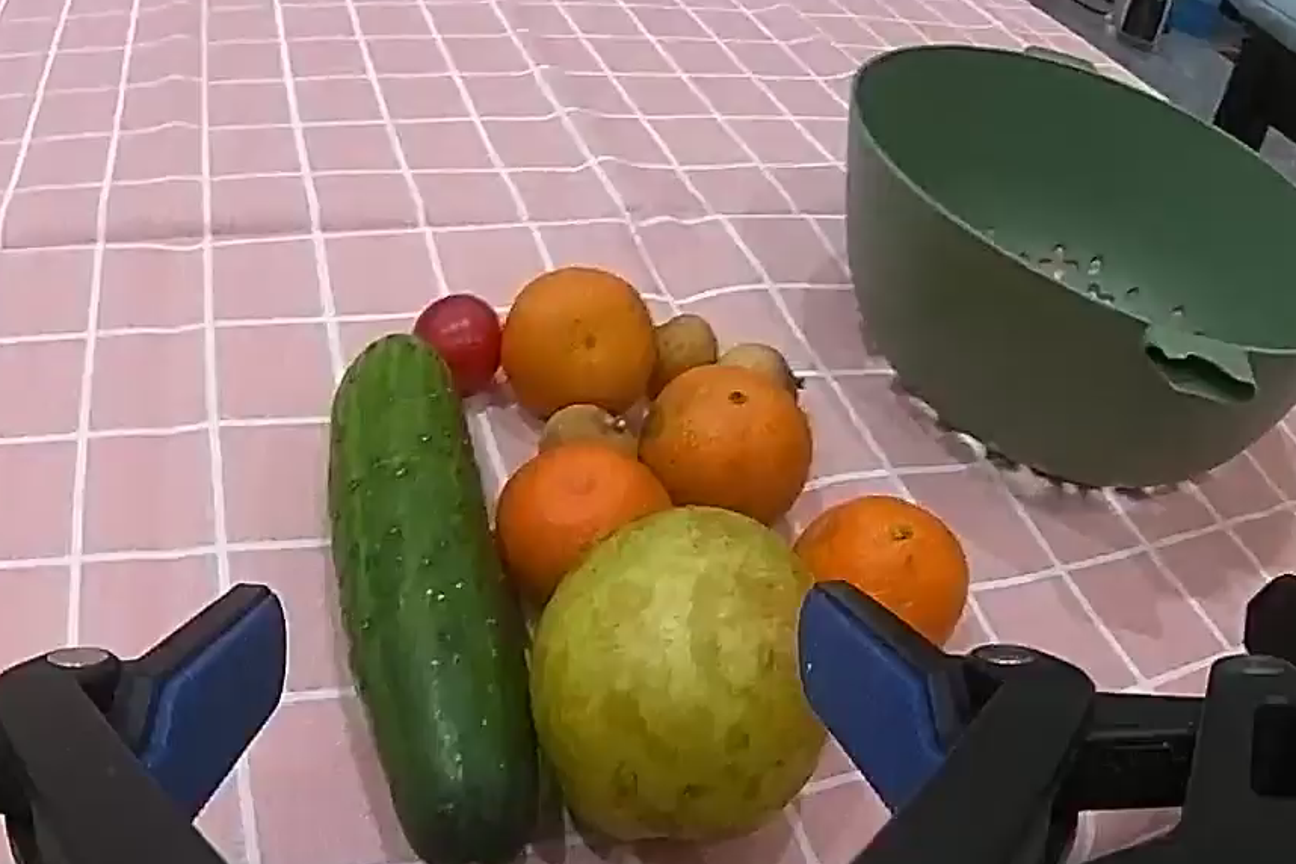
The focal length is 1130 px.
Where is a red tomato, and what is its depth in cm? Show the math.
Pixel: (462, 325)
Opposite edges: (438, 299), (494, 375)
Size in pixels = sqrt((494 - 438)**2 + (375 - 299)**2) = 94 px
Physical size ~ 2.7 cm
Depth = focal length * physical size / size in pixels = 1130 * 2.7 / 94 = 32.5 cm
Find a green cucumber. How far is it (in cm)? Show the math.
Pixel: (429, 610)
Opposite edges: (344, 625), (510, 584)
Size in pixels = sqrt((510 - 344)**2 + (625 - 584)**2) = 171 px
Physical size ~ 3.6 cm
Depth = focal length * physical size / size in pixels = 1130 * 3.6 / 171 = 23.8 cm
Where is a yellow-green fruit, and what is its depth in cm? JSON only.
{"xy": [672, 721], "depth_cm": 19.1}
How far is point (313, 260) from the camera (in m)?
0.37
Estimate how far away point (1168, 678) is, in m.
0.26
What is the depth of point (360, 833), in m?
0.21
